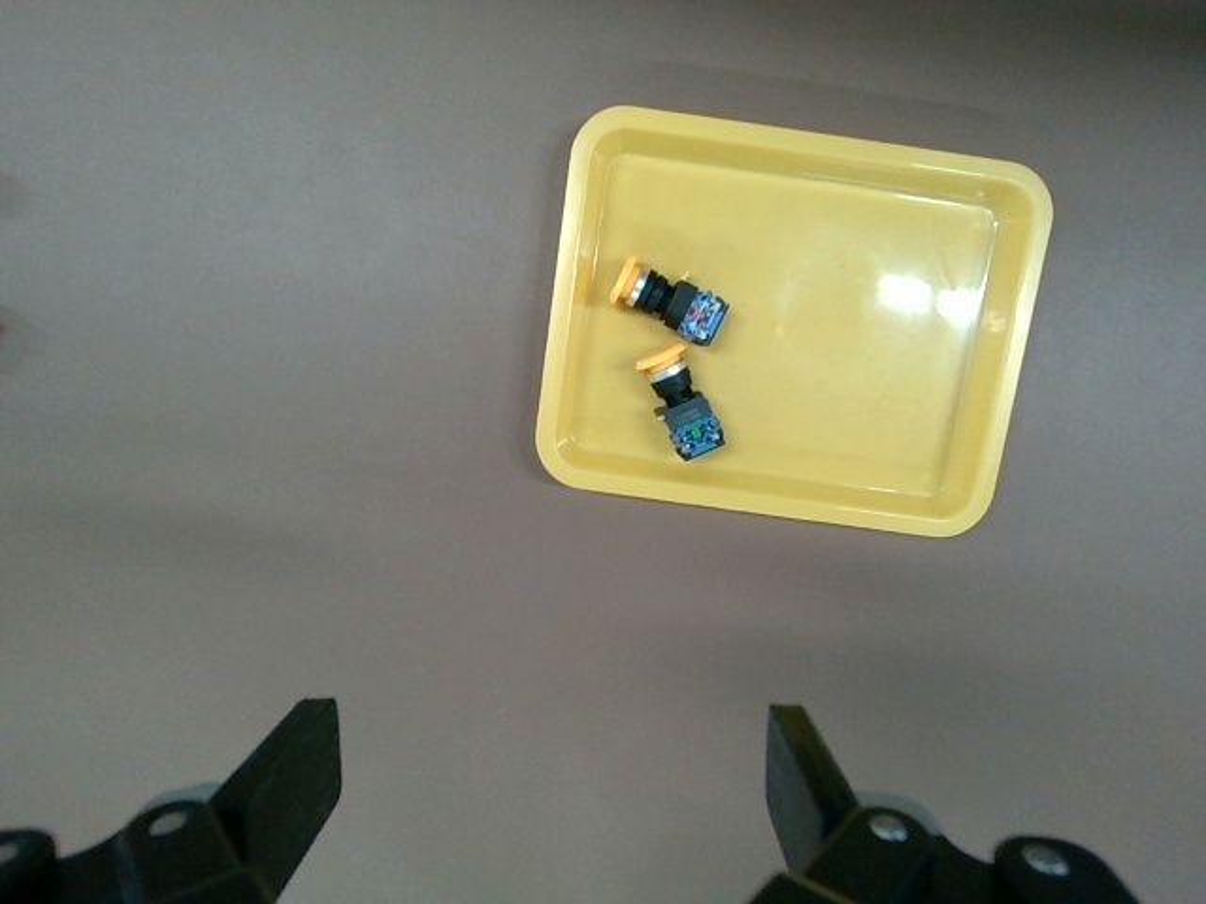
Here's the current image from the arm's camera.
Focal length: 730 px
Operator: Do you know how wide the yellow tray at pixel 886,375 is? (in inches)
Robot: approximately 13.1 in
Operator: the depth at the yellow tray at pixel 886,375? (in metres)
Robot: approximately 0.540 m
